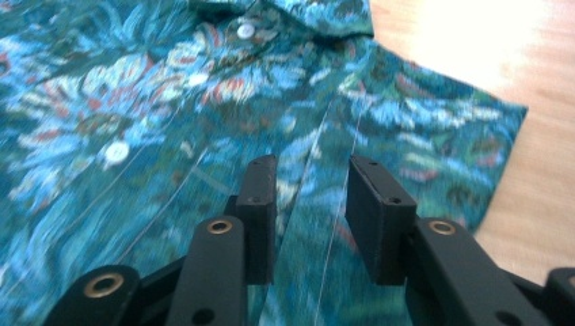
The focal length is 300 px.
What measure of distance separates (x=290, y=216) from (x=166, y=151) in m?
0.08

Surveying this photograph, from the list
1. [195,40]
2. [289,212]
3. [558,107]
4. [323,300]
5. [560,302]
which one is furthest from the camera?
[195,40]

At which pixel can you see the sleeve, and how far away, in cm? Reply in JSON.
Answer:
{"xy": [467, 128], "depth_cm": 15.5}

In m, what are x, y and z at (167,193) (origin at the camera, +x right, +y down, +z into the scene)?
(-0.060, 0.015, 0.150)

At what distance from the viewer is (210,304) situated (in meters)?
0.05

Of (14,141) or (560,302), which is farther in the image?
(14,141)

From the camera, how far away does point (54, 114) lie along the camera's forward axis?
18.0 centimetres

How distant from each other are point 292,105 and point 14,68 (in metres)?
0.21

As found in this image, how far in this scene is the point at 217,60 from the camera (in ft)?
0.67

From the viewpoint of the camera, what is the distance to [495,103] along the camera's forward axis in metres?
0.16

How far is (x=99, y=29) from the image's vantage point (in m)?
0.24

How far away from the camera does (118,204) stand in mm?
148

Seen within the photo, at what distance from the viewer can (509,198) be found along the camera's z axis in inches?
5.57

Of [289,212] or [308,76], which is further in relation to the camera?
[308,76]

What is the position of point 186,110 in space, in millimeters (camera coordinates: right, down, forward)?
(-59, -31, 175)

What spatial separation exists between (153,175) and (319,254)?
3.71 inches

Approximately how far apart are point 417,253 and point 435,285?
1.1 cm

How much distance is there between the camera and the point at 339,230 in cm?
12.9
